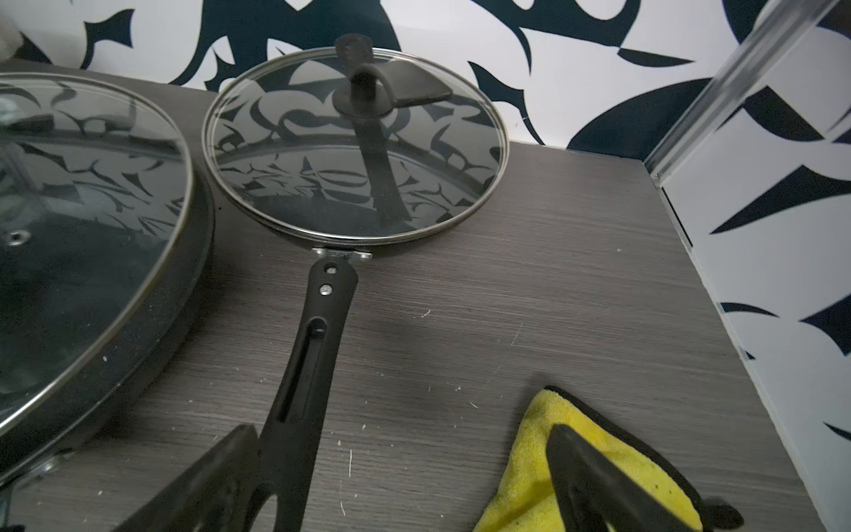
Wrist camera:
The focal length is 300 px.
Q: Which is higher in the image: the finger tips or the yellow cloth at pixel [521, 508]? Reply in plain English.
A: The finger tips are higher in the image.
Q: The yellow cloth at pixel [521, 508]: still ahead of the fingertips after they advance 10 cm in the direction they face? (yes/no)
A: no
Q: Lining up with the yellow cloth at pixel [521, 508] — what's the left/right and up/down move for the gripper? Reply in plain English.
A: I'd say 7.3 cm right and 14.6 cm down.
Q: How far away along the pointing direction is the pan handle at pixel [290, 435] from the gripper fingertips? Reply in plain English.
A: 2.7 cm along the approach axis.
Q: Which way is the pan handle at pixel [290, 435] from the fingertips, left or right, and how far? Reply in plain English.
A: About 5.9 cm left.
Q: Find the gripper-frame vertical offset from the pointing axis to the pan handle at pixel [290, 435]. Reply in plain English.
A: The gripper should go 3.5 cm down.
